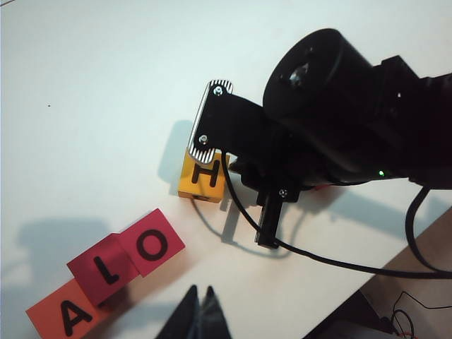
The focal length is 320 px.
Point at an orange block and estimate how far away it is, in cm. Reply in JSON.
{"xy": [65, 314], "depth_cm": 30.7}
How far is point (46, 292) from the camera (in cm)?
35.4
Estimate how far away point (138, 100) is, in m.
0.413
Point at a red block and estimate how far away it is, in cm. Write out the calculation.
Pixel: (102, 270)
Edge pixels: (90, 248), (118, 289)
Span in the image = √((118 − 90)² + (289 − 248)²) = 50 px
True span ≈ 4.9 cm
Depth = focal length × true span ÷ span in the image = 320 × 4.9 ÷ 50 = 31.4 cm
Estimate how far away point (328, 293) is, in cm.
39.1
